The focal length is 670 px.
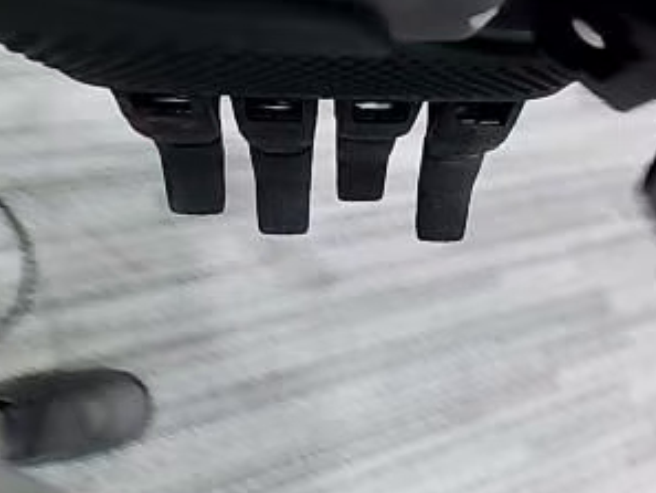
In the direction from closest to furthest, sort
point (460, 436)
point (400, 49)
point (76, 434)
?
point (400, 49) < point (76, 434) < point (460, 436)

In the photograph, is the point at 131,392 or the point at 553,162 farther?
the point at 553,162

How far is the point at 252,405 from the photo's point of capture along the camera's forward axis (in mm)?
611

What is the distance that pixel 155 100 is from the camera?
0.365 feet

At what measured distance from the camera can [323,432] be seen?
631mm

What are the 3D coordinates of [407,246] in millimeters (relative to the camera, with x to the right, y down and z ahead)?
(79, -1, 654)

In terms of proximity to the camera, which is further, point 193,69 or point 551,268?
point 551,268

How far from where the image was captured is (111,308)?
1.879 ft

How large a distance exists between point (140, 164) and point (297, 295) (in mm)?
178

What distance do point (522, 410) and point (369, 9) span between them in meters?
0.69

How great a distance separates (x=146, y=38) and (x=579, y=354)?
729 millimetres

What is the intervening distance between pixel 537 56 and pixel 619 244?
732 mm

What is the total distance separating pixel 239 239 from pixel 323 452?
0.680ft

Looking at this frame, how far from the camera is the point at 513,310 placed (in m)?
0.70

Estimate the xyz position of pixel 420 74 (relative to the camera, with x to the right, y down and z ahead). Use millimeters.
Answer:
(12, -23, 87)

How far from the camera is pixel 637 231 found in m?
0.75

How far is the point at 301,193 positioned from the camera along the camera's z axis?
19.0cm

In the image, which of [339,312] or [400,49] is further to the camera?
[339,312]

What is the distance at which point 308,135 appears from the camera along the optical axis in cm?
14.4

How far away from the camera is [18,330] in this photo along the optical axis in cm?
55.3

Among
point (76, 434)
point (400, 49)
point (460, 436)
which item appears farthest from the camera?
point (460, 436)

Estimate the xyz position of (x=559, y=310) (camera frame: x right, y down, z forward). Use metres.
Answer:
(0.252, 0.069, 0.718)

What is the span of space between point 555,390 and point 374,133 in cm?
65.2
